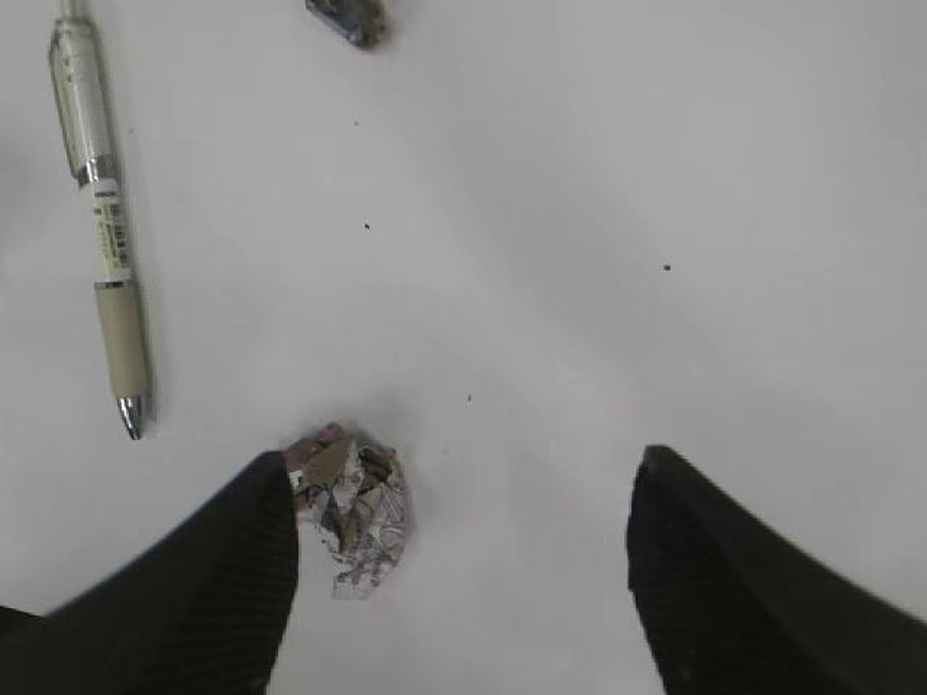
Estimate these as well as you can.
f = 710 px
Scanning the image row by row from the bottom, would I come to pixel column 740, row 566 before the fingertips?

Yes.

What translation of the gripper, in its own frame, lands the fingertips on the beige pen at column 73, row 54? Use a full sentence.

Measured from the fingertips in the gripper's own frame, the beige pen at column 73, row 54 lies 12.0 cm to the left, 5.6 cm up and 14.5 cm forward.

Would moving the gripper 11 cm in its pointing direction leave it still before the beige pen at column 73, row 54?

Yes.

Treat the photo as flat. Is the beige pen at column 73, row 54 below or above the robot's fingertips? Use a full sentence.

In the photo, the beige pen at column 73, row 54 is above the robot's fingertips.

